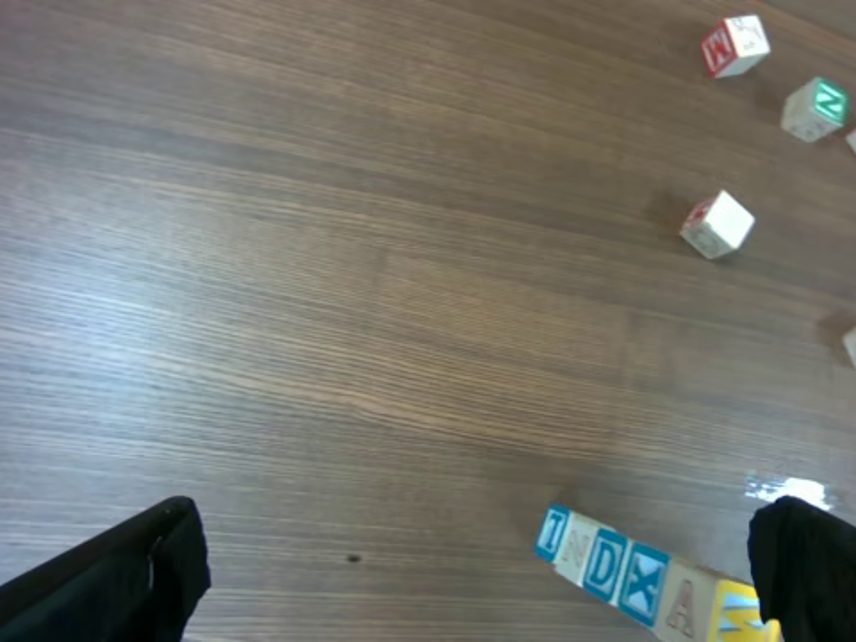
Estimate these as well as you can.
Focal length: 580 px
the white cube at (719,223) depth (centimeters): 38
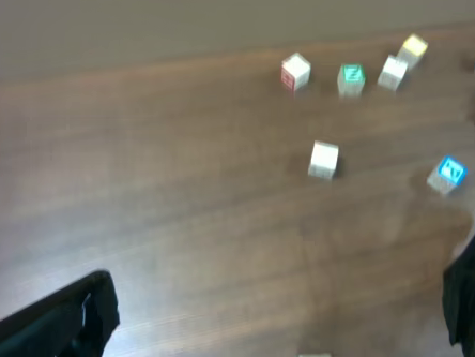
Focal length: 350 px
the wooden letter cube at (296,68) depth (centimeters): 47
